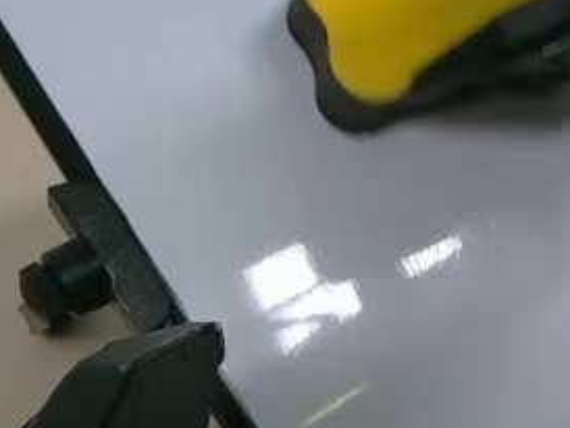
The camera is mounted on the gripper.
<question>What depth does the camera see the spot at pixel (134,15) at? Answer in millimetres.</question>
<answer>Approximately 179 mm.</answer>
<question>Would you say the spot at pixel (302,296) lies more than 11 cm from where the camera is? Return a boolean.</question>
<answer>true</answer>
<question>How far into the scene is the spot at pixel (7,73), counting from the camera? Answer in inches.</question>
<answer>6.7 in from the camera.</answer>
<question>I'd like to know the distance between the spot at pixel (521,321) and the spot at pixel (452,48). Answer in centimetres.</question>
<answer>About 6.1 cm, straight-line.</answer>
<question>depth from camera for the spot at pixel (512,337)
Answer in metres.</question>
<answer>Depth: 0.175 m.</answer>
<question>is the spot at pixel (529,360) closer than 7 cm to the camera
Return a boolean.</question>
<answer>false</answer>
